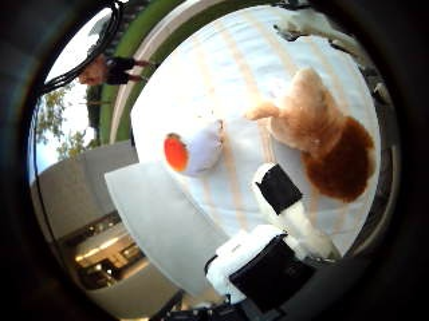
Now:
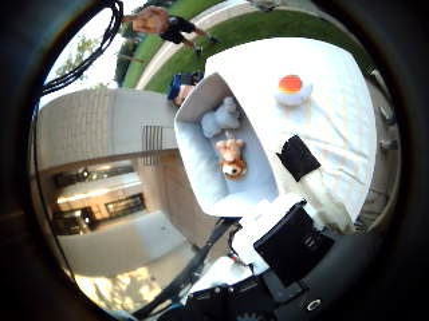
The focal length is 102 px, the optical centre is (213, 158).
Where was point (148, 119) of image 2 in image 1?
hidden
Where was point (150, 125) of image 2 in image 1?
hidden
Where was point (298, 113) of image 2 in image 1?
[216, 179]
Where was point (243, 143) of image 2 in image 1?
hidden
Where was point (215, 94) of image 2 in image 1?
hidden
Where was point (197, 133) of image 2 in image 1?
hidden
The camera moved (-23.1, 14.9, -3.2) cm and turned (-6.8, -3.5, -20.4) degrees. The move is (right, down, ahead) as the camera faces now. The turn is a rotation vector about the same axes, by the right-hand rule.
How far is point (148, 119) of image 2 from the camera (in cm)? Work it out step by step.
In image 1: hidden, so can't triangulate
Depth ≈ 113.2 cm
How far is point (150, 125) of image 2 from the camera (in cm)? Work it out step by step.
In image 1: hidden, so can't triangulate
Depth ≈ 116.9 cm
